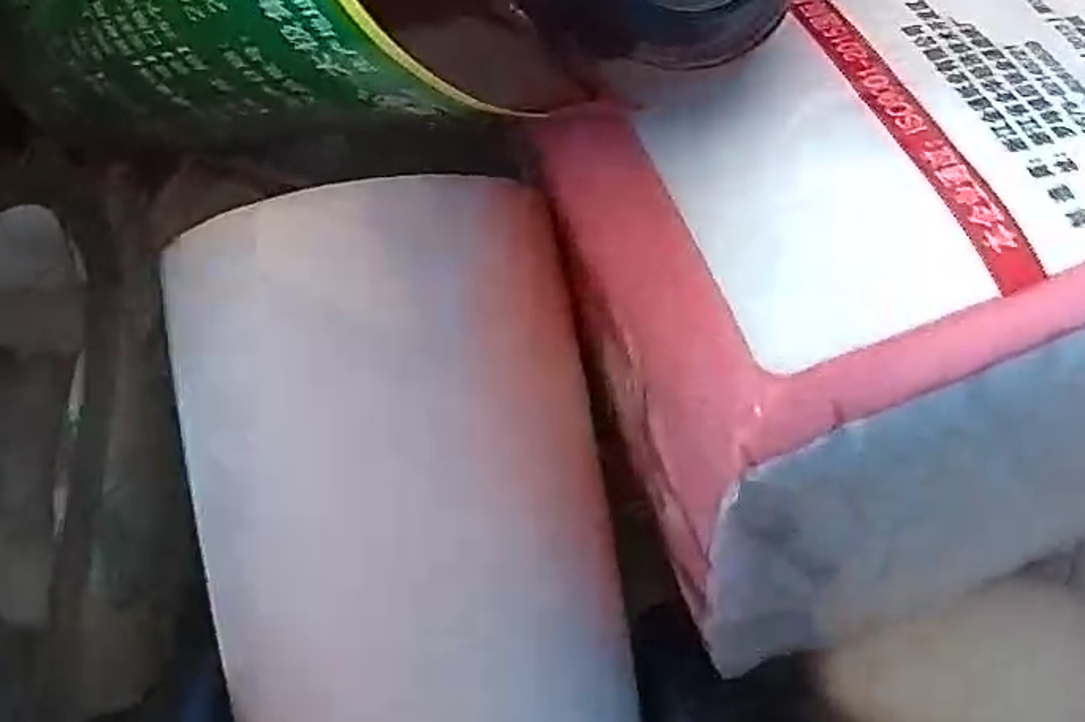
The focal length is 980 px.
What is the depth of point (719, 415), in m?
0.072
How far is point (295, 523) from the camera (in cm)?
8.6
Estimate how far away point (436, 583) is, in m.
0.084
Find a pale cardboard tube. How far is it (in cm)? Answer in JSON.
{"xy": [384, 409], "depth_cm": 8.4}
